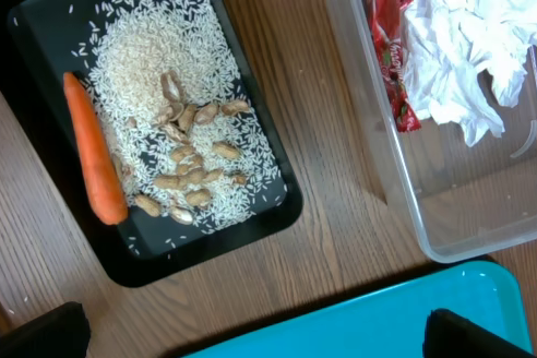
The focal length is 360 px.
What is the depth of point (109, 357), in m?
0.380
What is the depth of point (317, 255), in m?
0.359
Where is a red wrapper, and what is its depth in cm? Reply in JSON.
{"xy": [383, 37], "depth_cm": 27.2}
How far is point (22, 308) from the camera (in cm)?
36.3
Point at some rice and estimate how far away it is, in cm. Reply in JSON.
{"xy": [163, 37], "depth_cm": 29.6}
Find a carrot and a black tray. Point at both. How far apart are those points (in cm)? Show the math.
Carrot: at (105, 191), depth ≈ 30.9 cm
Black tray: at (24, 74), depth ≈ 29.9 cm
Difference in the image plane ≈ 11.9 cm
Depth difference = 30.9 - 29.9 = 1.0 cm
Straight-line distance = √(difference in the image plane² + depth difference²) = √(11.9² + 1.0²) = 11.9 cm
